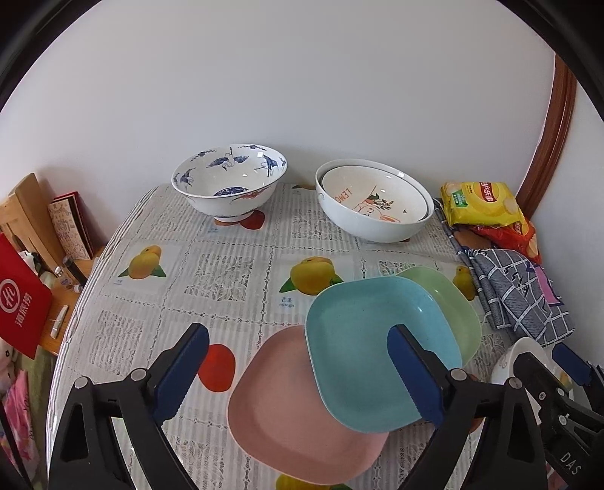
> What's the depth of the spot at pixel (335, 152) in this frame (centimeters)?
41.1
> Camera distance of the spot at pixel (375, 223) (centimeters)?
28.0
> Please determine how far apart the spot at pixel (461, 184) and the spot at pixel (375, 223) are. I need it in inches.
10.6
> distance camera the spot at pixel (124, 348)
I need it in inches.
8.1
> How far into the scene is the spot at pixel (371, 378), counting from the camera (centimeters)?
18.5
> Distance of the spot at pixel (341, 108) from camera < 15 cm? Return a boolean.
False
